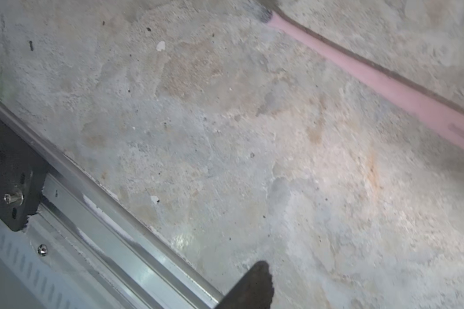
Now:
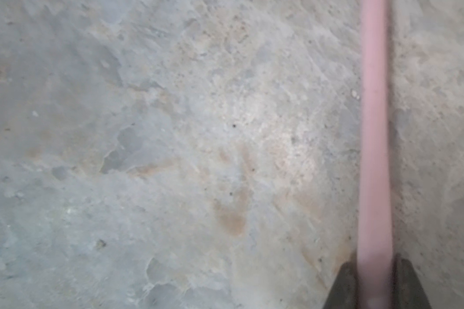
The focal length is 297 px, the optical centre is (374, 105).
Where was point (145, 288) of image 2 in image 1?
[271, 180]
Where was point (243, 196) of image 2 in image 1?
[320, 123]
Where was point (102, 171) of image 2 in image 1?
[256, 115]
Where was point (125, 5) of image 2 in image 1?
[272, 34]
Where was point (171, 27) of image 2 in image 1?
[291, 41]
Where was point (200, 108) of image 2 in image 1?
[301, 79]
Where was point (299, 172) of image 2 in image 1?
[347, 107]
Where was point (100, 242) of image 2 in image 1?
[251, 154]
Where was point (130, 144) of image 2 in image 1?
[269, 100]
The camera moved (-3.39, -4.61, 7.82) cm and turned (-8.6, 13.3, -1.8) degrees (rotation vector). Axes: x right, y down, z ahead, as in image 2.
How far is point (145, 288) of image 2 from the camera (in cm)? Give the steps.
In image 1: (271, 180)
Lens distortion: small, but non-square pixels can throw off triangulation
Depth ≈ 10.7 cm
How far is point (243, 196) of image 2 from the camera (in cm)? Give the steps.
In image 1: (320, 123)
Lens distortion: small, but non-square pixels can throw off triangulation
Depth ≈ 9.7 cm
